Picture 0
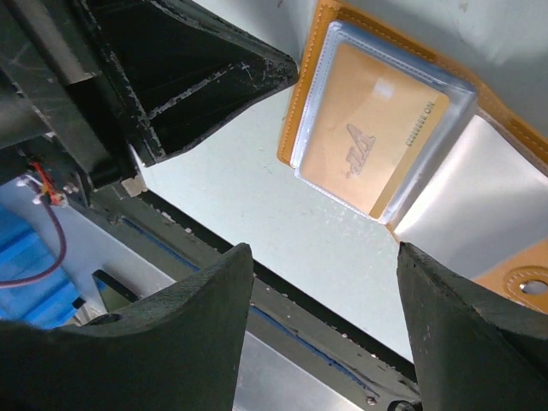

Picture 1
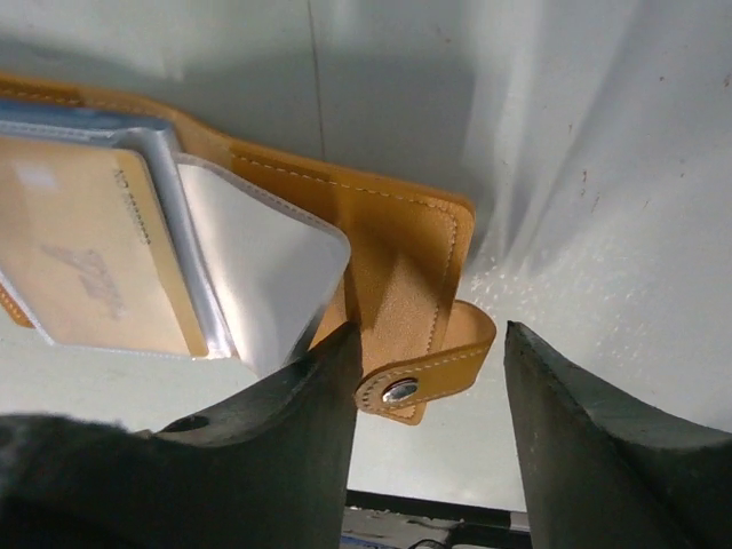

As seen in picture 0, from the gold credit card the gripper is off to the left.
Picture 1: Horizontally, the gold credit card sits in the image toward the left.
